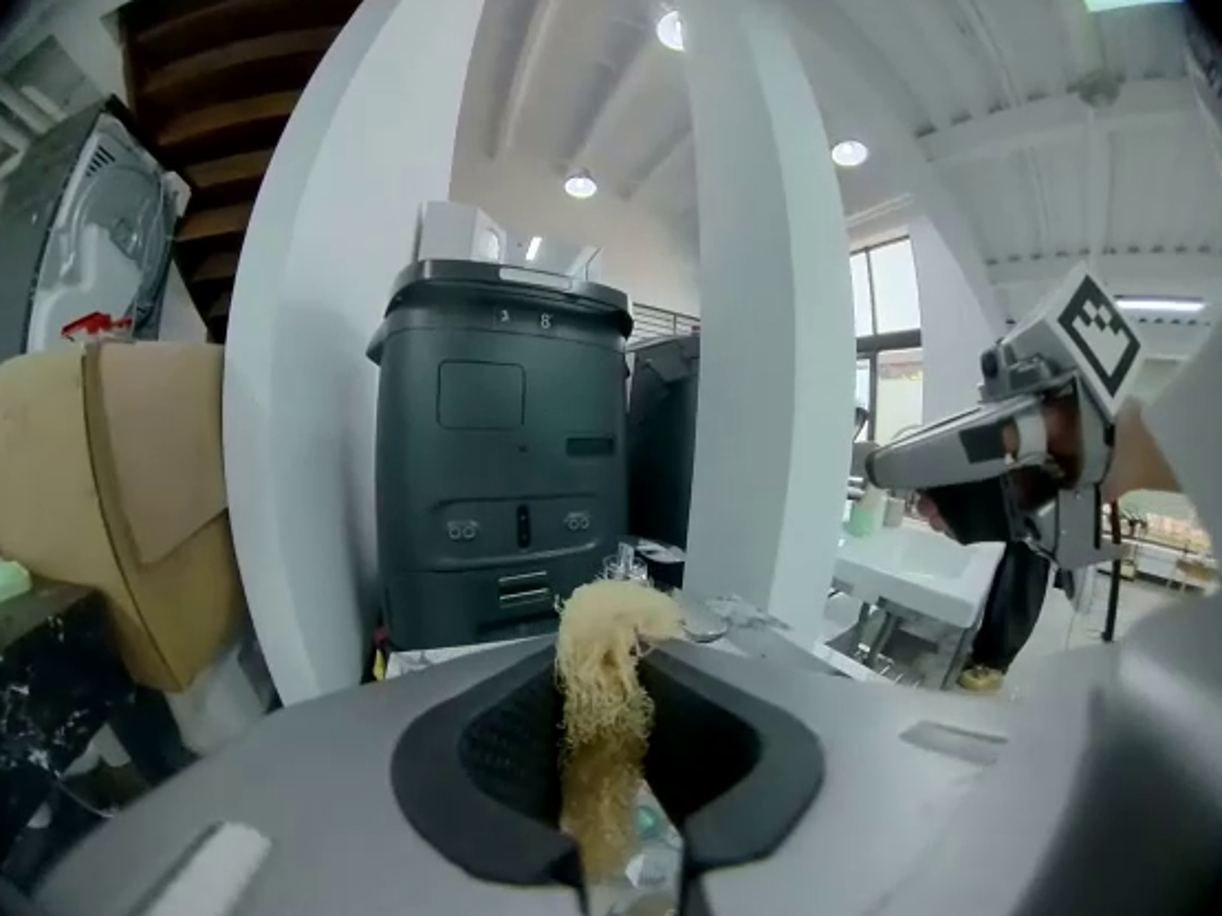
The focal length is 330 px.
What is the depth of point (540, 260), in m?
4.865
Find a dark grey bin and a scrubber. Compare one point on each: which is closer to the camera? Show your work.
Dark grey bin: at (500, 470), depth ~ 60.3 cm
Scrubber: at (608, 688), depth ~ 9.0 cm
Depths: 9.0 < 60.3
Closer to the camera: scrubber
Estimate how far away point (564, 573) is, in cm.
68.7
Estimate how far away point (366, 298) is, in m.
0.740
